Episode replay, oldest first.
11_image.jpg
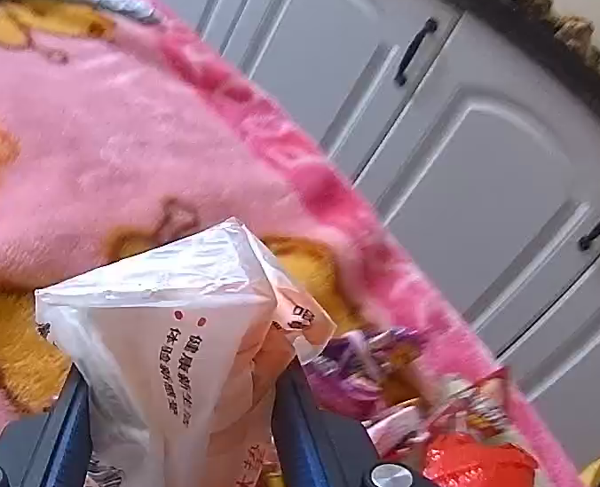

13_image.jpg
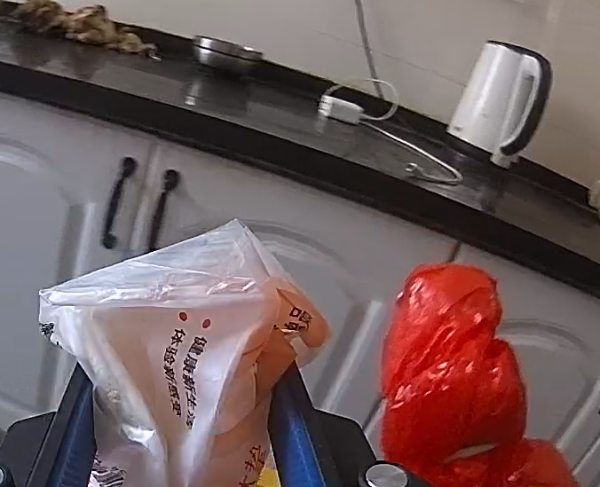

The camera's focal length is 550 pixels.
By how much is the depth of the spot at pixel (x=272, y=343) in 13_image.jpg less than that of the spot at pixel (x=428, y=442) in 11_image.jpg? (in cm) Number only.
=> 8.6
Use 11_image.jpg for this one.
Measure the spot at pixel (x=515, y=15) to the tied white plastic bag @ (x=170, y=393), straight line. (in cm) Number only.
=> 79.2
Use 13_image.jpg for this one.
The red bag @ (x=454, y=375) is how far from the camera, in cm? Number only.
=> 15.7
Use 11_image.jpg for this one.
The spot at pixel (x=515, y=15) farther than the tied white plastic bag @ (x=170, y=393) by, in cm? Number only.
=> 61.7
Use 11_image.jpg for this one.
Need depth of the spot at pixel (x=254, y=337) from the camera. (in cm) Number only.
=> 9.8
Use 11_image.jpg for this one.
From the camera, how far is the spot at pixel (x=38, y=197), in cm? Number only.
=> 24.4
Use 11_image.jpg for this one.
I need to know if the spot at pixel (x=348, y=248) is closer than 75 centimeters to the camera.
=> Yep
